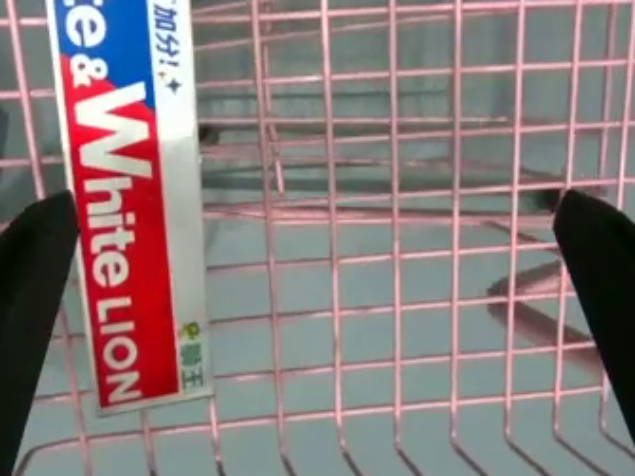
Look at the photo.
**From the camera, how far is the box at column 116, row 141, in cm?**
15.7 cm

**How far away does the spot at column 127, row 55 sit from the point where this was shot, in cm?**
15.6 cm

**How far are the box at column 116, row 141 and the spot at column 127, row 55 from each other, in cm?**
2.2 cm

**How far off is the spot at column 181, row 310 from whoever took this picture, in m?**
0.176 m

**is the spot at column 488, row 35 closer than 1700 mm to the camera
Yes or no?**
Yes

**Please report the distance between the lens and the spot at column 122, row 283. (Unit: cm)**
16.5 cm

